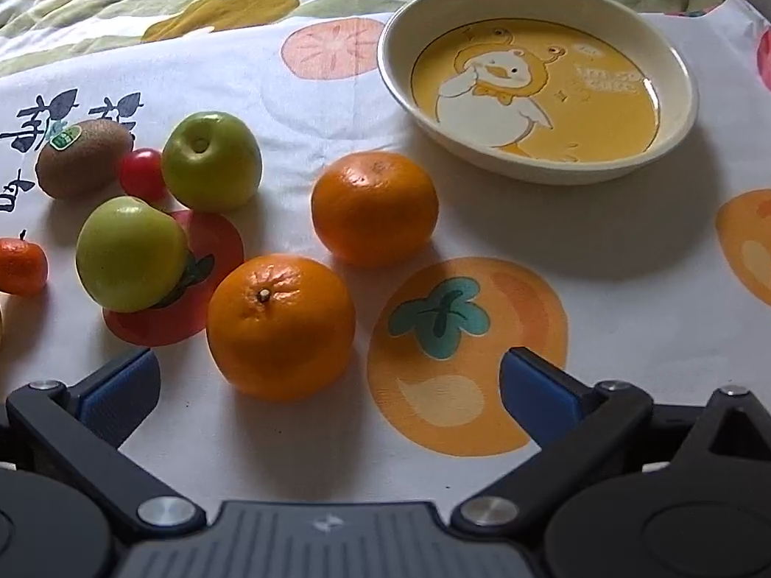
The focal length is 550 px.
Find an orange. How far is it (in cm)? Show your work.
Location: (280, 328)
Endpoints: (205, 328), (355, 328)
Size in the image = 355 - 205 = 150 px
Actual size ≈ 5.8 cm
Depth = focal length * actual size / size in the image = 550 * 5.8 / 150 = 21.3 cm
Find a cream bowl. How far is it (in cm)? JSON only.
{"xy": [680, 130], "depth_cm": 24.2}
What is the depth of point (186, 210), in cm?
29.8
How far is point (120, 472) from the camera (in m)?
0.065
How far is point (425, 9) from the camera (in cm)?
34.7
